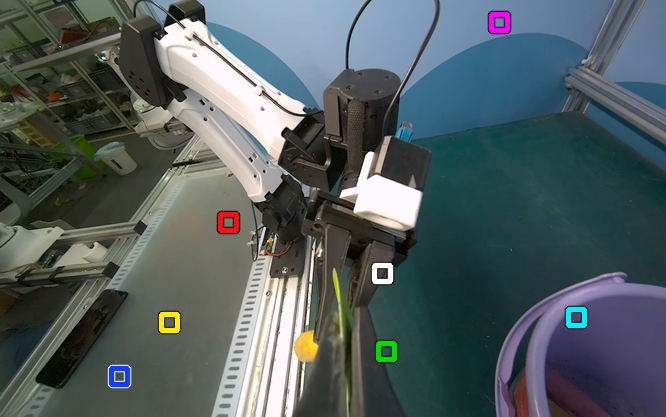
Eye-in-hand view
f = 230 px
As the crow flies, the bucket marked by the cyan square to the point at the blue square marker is 688 millimeters.
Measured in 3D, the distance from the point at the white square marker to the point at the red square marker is 565 millimeters.
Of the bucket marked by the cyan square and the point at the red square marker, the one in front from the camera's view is the bucket marked by the cyan square.
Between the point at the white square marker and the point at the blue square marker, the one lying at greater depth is the point at the blue square marker.
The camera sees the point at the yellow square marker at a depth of 477 millimeters.
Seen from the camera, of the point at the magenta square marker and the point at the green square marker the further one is the point at the magenta square marker.
